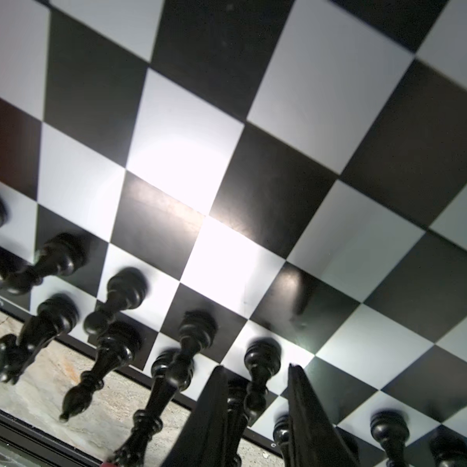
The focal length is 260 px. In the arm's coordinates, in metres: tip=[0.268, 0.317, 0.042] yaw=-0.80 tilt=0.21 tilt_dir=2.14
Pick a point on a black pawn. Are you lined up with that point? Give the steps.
Black pawn: at (262, 362)
Going straight down, the gripper lands at: (262, 339)
Gap right in the picture ≈ 0.001 m
Gap up in the picture ≈ -0.006 m
Picture right, in the arm's axes = (cos(yaw), sin(yaw)) = (cos(-0.80), sin(-0.80)) = (0.697, -0.717)
Picture up, in the arm's axes = (-sin(yaw), cos(yaw)) = (0.717, 0.697)
Move = gap right × picture right + gap up × picture up = 0.001 × (0.697, -0.717) + (-0.006) × (0.717, 0.697) = (-0.004, -0.005) m
New position = tip + move = (0.268, 0.317) + (-0.004, -0.005) = (0.264, 0.312) m
Distance to move = √((-0.004)² + (-0.005)²) = 0.006 m
Lined up (within 0.02 m)? 0.006 < 0.02, so yes
